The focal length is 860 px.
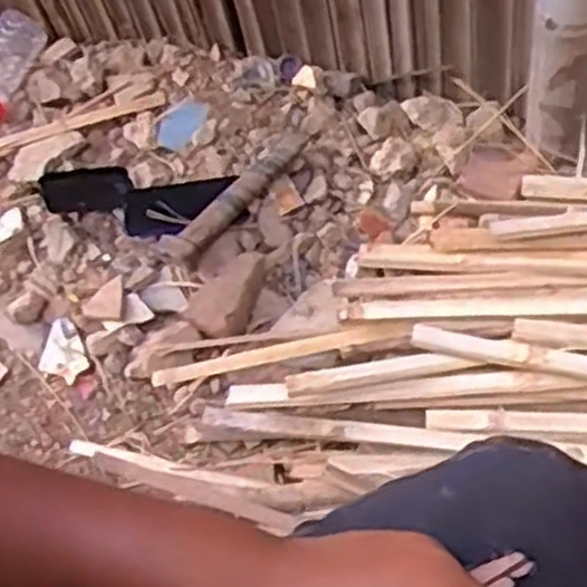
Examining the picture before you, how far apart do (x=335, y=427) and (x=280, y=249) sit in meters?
0.27

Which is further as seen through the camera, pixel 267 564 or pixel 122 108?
pixel 122 108

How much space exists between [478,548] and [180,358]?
0.63 metres

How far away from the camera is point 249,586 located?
37.9 cm

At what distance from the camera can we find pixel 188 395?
1.00 m

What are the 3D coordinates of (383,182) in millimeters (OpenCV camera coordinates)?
(114, -140, 1080)

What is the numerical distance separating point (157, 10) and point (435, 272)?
0.56 metres

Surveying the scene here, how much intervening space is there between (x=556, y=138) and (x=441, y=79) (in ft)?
0.56

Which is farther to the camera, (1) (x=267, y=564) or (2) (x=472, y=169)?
(2) (x=472, y=169)

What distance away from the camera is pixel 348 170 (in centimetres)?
109.2

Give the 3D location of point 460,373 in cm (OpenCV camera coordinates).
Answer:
(17.6, 8.4, 89.4)

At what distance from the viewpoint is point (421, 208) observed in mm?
1039

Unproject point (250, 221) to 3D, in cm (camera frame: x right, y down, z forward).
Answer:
(-5.2, -8.9, 107.0)

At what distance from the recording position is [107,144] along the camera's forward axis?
1159mm

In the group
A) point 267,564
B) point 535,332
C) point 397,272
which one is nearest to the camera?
point 267,564

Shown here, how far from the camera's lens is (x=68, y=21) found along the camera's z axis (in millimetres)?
1264

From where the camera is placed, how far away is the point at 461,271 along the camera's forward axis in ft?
3.14

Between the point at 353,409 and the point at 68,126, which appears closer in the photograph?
the point at 353,409

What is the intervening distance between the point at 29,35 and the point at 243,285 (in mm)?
533

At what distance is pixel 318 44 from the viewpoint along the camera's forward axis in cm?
114.0

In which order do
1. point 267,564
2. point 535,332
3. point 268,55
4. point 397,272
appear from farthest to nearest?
point 268,55 → point 397,272 → point 535,332 → point 267,564

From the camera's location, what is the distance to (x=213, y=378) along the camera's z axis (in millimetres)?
989

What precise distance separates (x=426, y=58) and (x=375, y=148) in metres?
0.14
